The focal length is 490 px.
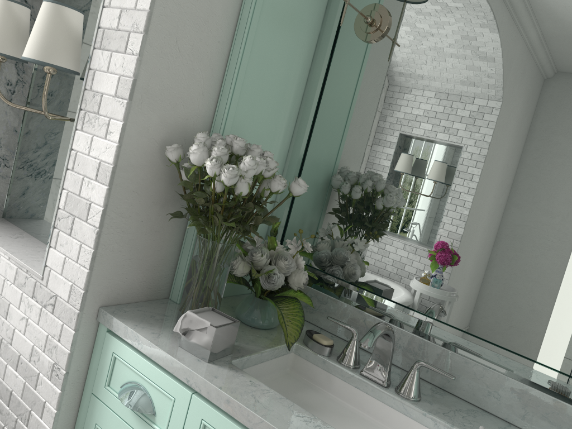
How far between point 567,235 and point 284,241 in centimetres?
104

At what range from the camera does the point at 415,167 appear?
1780 mm

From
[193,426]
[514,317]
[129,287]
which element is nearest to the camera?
[193,426]

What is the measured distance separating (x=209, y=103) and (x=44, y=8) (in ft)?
1.95

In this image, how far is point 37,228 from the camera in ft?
6.70

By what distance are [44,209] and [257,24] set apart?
1.13 m

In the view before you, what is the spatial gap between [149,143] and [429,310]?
1.10 meters

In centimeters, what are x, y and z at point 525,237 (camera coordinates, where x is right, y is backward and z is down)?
(76, -156, 14)

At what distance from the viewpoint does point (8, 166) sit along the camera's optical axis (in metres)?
2.16

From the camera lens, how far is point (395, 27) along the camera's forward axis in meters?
1.87

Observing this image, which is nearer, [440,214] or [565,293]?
[565,293]

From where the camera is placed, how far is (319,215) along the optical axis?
1.99 metres

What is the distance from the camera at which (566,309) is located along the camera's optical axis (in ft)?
4.87

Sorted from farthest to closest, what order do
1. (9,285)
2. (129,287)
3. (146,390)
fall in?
(9,285) > (129,287) > (146,390)

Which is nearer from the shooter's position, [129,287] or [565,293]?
[565,293]

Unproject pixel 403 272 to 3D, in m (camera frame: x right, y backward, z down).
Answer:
(0.42, -1.78, 0.28)

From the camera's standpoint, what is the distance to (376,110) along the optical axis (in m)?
1.88

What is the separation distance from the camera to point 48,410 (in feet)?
5.21

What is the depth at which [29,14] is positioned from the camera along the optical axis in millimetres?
1874

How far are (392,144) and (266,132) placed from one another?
0.49 m

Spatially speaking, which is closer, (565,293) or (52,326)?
(565,293)

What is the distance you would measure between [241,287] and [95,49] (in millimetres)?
1076

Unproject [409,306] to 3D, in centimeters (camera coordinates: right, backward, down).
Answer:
(44, -176, 40)
